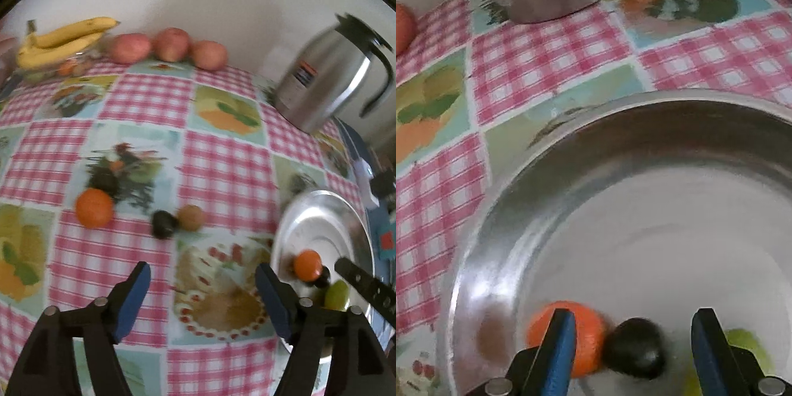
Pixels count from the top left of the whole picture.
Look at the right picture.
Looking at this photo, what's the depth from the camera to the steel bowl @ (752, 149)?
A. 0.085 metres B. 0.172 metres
B. 0.172 metres
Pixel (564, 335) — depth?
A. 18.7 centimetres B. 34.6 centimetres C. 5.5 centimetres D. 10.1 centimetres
D. 10.1 centimetres
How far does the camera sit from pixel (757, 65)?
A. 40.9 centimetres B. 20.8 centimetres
B. 20.8 centimetres
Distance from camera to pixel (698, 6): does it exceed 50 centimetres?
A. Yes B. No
B. No
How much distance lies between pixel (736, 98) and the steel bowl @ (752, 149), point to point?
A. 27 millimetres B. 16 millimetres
A. 27 millimetres
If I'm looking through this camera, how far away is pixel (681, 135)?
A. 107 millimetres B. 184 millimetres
B. 184 millimetres
